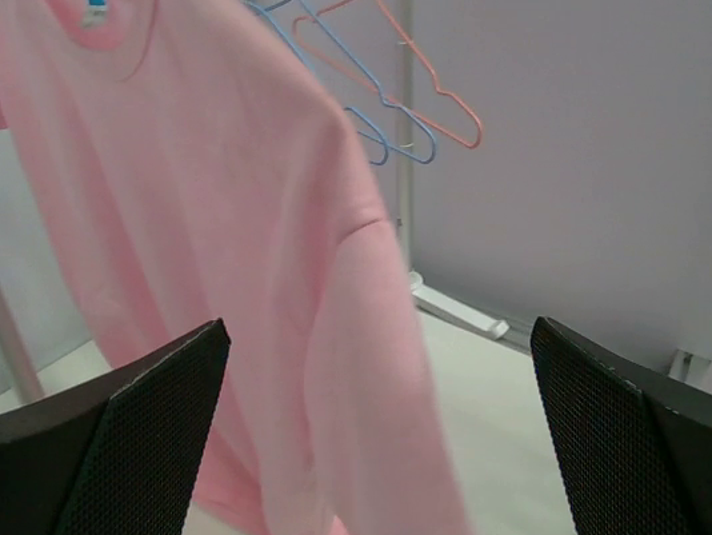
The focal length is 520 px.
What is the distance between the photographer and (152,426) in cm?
10.6

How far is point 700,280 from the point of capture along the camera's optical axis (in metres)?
0.607

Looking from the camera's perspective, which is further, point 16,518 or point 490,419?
point 490,419

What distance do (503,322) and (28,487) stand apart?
718 mm

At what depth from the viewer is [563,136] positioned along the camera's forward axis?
0.625 metres

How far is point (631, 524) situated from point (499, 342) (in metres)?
0.666

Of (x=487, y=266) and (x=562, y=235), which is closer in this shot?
(x=562, y=235)

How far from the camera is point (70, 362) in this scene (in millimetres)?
747

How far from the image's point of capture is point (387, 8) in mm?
656

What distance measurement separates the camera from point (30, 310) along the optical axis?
28.32 inches

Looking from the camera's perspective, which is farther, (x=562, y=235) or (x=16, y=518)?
(x=562, y=235)

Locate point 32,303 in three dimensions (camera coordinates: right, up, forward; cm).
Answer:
(-43.6, -4.9, 72.0)

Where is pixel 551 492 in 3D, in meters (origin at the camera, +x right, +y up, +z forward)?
(0.203, -0.235, 0.527)

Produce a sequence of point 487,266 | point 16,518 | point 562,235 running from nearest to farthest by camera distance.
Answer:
point 16,518, point 562,235, point 487,266

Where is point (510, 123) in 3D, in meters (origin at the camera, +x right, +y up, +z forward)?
(0.198, 0.185, 0.660)

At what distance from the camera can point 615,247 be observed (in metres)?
0.653

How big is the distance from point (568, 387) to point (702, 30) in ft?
1.760

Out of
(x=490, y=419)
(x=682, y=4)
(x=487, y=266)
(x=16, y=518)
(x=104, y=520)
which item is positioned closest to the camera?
(x=16, y=518)

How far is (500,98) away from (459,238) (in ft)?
0.743

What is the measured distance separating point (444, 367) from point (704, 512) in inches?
24.79

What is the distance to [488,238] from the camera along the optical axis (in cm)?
76.6

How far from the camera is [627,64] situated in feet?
1.788

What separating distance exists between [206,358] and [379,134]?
69.5 centimetres
